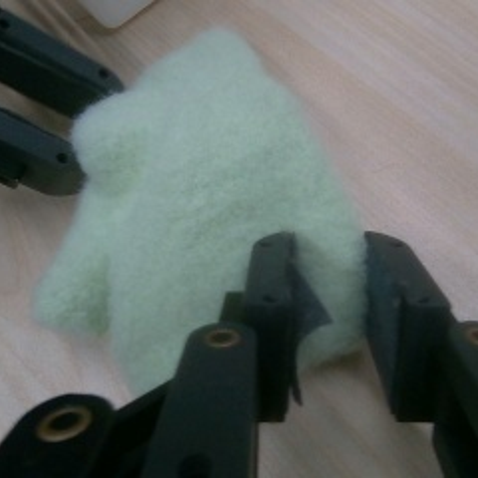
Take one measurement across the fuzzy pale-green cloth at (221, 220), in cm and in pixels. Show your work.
Actual size ≈ 7.1 cm
Edges: (37, 318), (328, 165)
Size in the image = √((328 - 37)² + (318 - 165)²) = 329 px
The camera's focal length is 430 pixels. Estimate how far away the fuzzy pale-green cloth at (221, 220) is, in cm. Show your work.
Distance from the camera = focal length × actual size / size in the image = 430 × 7.1 / 329 = 9.3 cm
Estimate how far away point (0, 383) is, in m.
0.13
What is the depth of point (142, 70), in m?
0.16
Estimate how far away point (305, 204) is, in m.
0.09
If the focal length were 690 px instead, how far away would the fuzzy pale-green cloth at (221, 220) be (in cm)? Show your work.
Distance from the camera = focal length × actual size / size in the image = 690 × 7.1 / 329 = 14.9 cm
